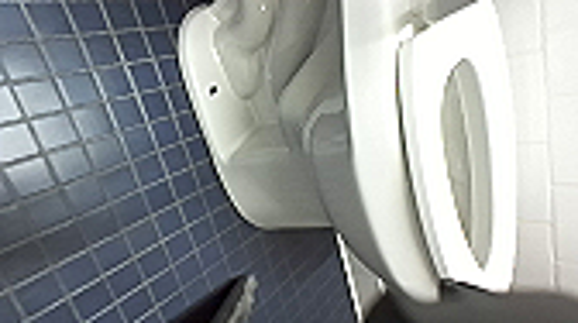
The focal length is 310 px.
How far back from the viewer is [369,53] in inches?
11.29

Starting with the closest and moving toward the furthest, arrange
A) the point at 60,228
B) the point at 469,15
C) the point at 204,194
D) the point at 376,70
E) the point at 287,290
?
the point at 376,70, the point at 469,15, the point at 60,228, the point at 204,194, the point at 287,290

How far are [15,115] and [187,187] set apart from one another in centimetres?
26.6

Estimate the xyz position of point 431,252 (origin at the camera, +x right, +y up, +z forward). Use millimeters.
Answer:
(163, -92, 341)

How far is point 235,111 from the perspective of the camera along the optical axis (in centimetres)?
62.8

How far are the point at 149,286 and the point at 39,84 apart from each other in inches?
13.95

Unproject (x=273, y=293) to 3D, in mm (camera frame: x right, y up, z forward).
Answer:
(-26, -283, 704)

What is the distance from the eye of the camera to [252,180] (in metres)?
0.577

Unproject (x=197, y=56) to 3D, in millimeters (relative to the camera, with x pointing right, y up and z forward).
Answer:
(-162, 211, 572)

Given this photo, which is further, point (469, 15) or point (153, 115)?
point (153, 115)

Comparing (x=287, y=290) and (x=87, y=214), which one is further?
(x=287, y=290)

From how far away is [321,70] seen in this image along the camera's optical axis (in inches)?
16.17

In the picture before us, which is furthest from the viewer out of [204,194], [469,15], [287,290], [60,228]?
[287,290]

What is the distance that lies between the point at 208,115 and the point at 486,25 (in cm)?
45.9

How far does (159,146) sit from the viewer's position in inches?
21.34

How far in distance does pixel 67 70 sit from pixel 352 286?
2.776 ft

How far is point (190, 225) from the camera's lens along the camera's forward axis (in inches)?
22.69

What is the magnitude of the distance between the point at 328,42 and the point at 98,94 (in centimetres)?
36.2

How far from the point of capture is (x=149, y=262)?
526 mm

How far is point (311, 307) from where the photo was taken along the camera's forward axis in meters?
0.788

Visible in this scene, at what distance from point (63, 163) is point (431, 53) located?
504 mm

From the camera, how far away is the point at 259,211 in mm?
614

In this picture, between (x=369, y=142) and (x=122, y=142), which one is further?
(x=122, y=142)
